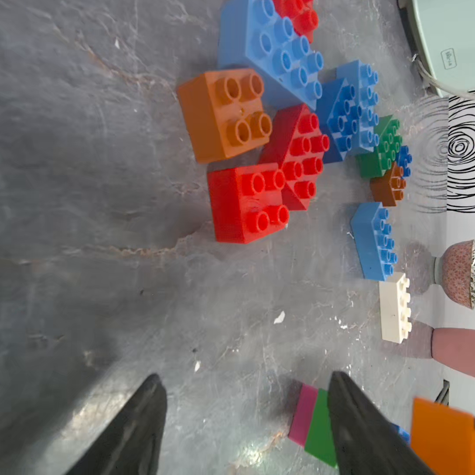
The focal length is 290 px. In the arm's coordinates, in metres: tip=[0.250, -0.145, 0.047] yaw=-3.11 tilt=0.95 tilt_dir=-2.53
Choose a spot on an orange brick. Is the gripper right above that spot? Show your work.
Orange brick: pixel (227, 121)
Spot straight below the gripper: (171, 346)
Error right in the picture ≈ 0.015 m
Error up in the picture ≈ 0.087 m
Picture right, in the arm's axes = (cos(yaw), sin(yaw)) = (cos(-3.11), sin(-3.11)) = (-1.000, -0.032)
Picture up, in the arm's axes = (-sin(yaw), cos(yaw)) = (0.032, -1.000)
Move = error right × picture right + error up × picture up = 0.015 × (-1.000, -0.032) + 0.087 × (0.032, -1.000) = (-0.012, -0.087) m
Target = tip + move = (0.250, -0.145) + (-0.012, -0.087) = (0.238, -0.232) m
Length of the move = √((-0.012)² + (-0.087)²) = 0.088 m
Lined up (within 0.02 m)? 0.088 ≥ 0.02, so no
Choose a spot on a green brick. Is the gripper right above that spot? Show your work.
Green brick: pixel (319, 446)
Spot straight below the gripper: (171, 346)
Error right in the picture ≈ 0.087 m
Error up in the picture ≈ -0.077 m
Picture right, in the arm's axes = (cos(yaw), sin(yaw)) = (cos(-3.11), sin(-3.11)) = (-1.000, -0.032)
Picture up, in the arm's axes = (-sin(yaw), cos(yaw)) = (0.032, -1.000)
Move = error right × picture right + error up × picture up = 0.087 × (-1.000, -0.032) + (-0.077) × (0.032, -1.000) = (-0.089, 0.074) m
Target = tip + move = (0.250, -0.145) + (-0.089, 0.074) = (0.161, -0.071) m
Length of the move = √((-0.089)² + 0.074²) = 0.116 m
Lined up (within 0.02 m)? 0.116 ≥ 0.02, so no
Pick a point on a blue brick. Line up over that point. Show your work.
Blue brick: pixel (261, 43)
Spot straight below the gripper: (171, 346)
Error right in the picture ≈ 0.034 m
Error up in the picture ≈ 0.123 m
Picture right, in the arm's axes = (cos(yaw), sin(yaw)) = (cos(-3.11), sin(-3.11)) = (-1.000, -0.032)
Picture up, in the arm's axes = (-sin(yaw), cos(yaw)) = (0.032, -1.000)
Move = error right × picture right + error up × picture up = 0.034 × (-1.000, -0.032) + 0.123 × (0.032, -1.000) = (-0.030, -0.124) m
Target = tip + move = (0.250, -0.145) + (-0.030, -0.124) = (0.220, -0.269) m
Length of the move = √((-0.030)² + (-0.124)²) = 0.128 m
Already lined up (within 0.02 m)? 0.128 ≥ 0.02, so no
